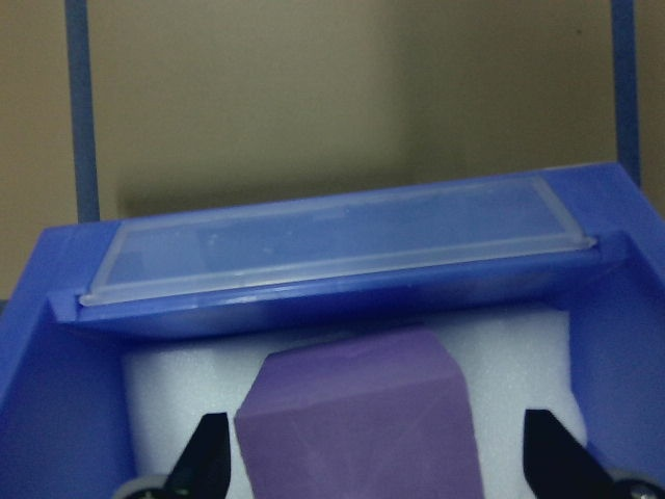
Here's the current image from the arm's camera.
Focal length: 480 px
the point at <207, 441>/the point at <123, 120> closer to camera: the point at <207, 441>
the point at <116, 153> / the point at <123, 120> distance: 15 mm
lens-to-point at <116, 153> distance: 217 mm
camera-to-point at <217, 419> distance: 135 mm
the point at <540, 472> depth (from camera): 129 mm
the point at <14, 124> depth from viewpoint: 214 mm
